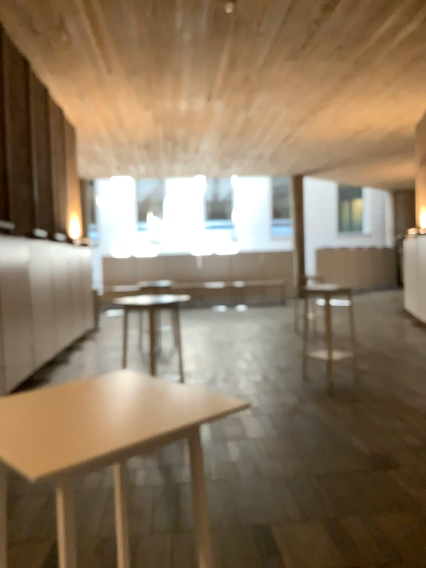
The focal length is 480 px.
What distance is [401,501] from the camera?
300 centimetres

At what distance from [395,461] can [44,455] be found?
3265 mm

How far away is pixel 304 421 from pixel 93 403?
138 inches

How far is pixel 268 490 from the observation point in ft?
10.5

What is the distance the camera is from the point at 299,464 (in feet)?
11.7

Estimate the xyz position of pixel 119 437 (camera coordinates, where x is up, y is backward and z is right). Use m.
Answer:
(-0.35, -1.06, -0.20)

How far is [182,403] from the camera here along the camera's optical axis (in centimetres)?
127

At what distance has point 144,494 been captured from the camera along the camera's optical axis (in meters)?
3.15

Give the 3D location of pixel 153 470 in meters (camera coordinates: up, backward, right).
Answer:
(-1.41, -3.50, -0.43)

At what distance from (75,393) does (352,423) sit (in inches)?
140

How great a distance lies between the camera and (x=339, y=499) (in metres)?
3.05

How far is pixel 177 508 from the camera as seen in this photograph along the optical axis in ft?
9.83

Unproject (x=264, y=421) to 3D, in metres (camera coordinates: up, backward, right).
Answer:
(-1.33, -4.44, 0.48)

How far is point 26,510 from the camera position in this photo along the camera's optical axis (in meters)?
3.04

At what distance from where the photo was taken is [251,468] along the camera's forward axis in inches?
139
